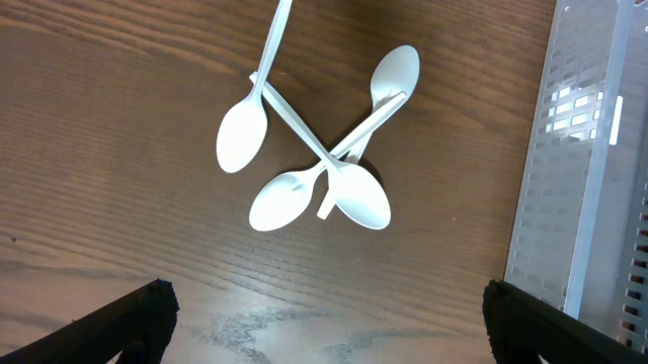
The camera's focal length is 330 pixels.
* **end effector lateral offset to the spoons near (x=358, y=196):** 1.1 in to the right
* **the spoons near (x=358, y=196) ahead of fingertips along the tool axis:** 6.4 in
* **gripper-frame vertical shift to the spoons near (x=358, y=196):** 2.2 in down
